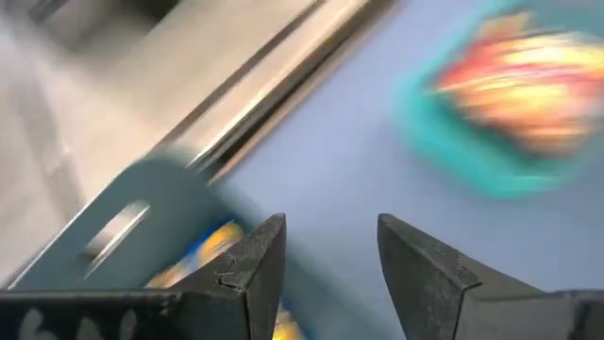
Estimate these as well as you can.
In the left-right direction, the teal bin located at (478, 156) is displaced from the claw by 14 cm right.
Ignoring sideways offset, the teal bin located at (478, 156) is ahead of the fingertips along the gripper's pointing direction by 15 cm.
